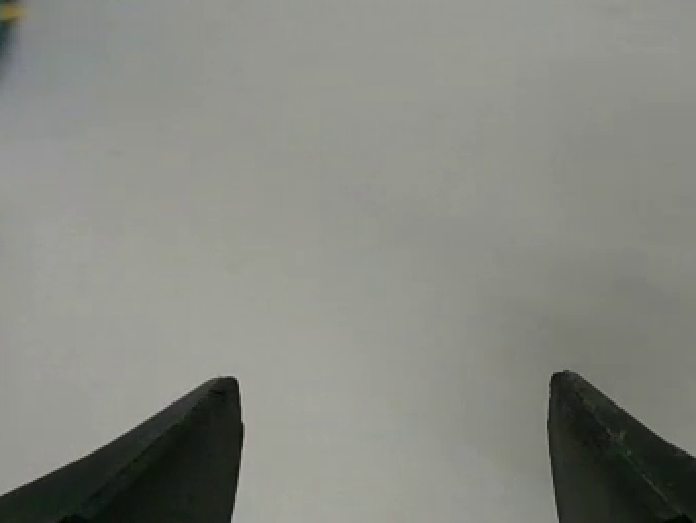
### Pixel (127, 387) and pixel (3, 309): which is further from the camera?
pixel (3, 309)

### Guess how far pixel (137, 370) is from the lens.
18.4 inches

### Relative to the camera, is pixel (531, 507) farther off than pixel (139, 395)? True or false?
false

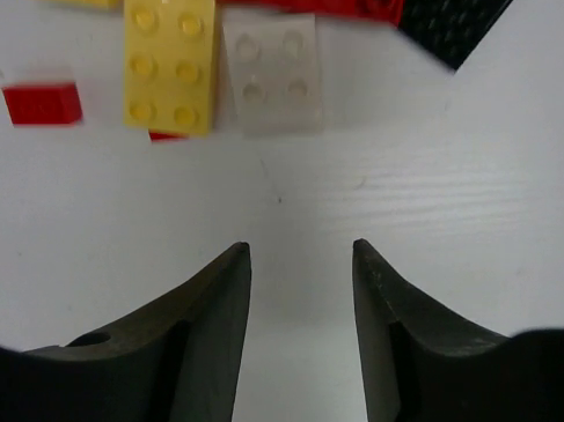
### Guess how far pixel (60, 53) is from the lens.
7.2 inches

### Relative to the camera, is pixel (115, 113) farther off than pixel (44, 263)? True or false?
false

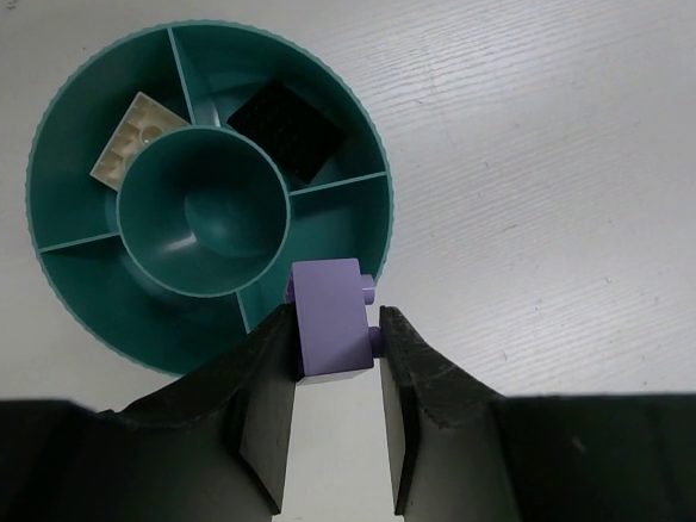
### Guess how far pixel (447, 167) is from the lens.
11.6 inches

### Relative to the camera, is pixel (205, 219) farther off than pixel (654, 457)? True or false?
true

